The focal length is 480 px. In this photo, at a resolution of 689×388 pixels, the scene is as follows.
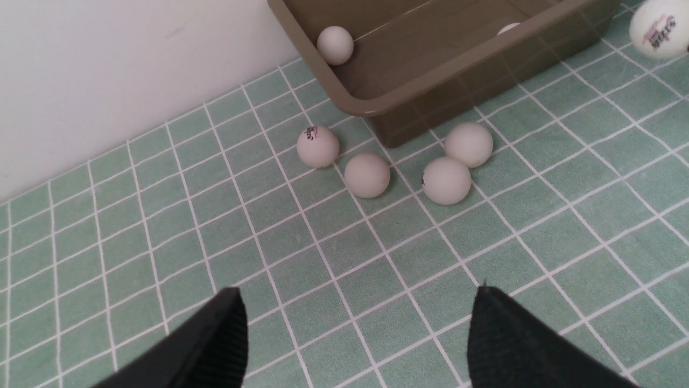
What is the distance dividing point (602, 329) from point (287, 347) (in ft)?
0.73

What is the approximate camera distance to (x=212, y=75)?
542 mm

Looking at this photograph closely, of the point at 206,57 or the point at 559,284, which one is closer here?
the point at 559,284

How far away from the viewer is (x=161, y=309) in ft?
1.36

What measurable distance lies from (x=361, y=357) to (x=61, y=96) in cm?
39.0

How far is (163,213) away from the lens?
1.557ft

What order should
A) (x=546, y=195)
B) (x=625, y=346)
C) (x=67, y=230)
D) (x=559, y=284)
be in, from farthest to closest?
(x=67, y=230)
(x=546, y=195)
(x=559, y=284)
(x=625, y=346)

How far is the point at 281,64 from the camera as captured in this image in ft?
1.84

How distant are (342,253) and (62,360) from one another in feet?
0.82

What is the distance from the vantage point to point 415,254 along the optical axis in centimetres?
38.9

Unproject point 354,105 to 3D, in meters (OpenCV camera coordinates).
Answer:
(0.006, -0.073, 0.371)

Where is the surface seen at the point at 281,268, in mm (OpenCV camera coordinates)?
(-55, 58, 409)

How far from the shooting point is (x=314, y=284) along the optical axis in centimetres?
39.4

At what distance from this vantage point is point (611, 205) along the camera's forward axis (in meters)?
0.37

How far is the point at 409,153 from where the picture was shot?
44.6 centimetres

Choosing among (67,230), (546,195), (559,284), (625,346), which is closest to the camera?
(625,346)

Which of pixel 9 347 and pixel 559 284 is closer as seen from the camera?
pixel 559 284

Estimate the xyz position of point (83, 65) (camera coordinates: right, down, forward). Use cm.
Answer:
(-25.6, -13.1, 47.5)

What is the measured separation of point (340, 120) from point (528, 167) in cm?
18.6

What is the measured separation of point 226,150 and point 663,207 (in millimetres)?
390

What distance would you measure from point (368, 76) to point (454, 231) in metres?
0.21

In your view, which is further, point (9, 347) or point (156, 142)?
point (156, 142)

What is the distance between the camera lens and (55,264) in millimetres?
469
